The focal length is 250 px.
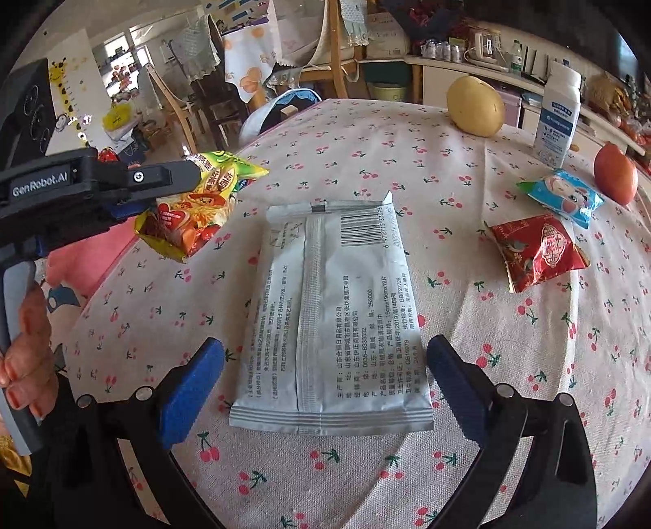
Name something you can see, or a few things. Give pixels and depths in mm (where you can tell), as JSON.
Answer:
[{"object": "upright white bottle", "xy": [557, 114]}, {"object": "flat grey packet", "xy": [333, 316], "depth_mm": 128}, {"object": "red wrapper", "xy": [537, 252], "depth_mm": 109}, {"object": "yellow fruit", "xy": [476, 105], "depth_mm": 207}, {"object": "blue-and-white wrapper", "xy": [566, 200]}, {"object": "reddish fruit", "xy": [614, 172]}]

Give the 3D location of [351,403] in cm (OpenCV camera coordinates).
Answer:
(1.1, 6.1, 10.2)

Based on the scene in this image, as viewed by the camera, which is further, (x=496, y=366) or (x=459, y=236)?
(x=459, y=236)

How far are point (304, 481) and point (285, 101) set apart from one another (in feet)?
1.854

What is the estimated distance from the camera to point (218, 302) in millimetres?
152

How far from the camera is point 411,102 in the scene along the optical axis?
1.174m

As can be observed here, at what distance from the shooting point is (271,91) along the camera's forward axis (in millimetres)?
1184

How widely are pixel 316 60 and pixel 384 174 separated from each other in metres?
1.271

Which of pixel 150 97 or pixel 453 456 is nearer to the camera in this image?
pixel 453 456

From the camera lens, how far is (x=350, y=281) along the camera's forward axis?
0.448 ft

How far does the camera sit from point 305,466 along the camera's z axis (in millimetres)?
88

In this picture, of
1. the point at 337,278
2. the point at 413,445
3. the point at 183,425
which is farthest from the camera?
the point at 337,278

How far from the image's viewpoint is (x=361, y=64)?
3.635ft

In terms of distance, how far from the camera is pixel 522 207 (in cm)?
15.8

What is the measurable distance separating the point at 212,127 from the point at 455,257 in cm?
178.6

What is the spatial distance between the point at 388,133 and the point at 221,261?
0.236 m

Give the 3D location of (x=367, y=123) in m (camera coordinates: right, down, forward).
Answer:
(0.053, -0.195, 0.291)

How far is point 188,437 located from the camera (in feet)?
0.324
